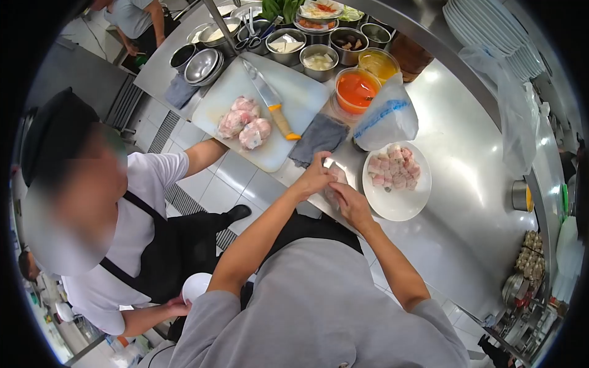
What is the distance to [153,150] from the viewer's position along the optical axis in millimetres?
1539

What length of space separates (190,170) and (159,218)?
258mm

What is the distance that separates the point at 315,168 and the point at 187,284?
0.589 meters

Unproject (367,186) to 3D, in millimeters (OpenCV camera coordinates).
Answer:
(220, 6, 544)

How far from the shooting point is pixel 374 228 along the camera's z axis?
43.4 cm

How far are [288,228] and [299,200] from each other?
321 millimetres

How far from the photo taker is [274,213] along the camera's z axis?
402 mm

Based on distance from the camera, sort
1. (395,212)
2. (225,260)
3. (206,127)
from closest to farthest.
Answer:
(225,260) → (395,212) → (206,127)

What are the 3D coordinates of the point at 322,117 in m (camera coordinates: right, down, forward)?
(0.084, -0.206, 0.561)

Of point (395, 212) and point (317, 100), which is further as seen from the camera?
point (317, 100)

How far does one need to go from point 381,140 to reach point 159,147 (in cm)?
192.1

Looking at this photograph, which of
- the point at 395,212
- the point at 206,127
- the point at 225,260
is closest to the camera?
the point at 225,260

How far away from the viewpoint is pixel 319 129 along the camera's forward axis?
1.894 ft

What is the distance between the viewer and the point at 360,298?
0.252m

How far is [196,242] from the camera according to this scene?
83.2cm

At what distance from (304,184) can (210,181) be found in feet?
4.089

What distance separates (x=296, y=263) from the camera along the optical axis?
1.169ft

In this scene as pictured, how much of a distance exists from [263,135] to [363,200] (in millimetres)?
327

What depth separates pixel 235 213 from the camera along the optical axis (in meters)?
1.367

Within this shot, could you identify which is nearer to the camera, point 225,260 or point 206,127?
point 225,260

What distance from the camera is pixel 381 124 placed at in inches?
13.10

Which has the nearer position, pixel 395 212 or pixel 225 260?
pixel 225 260

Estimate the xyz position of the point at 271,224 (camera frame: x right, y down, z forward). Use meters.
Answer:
(-0.049, 0.086, 0.395)
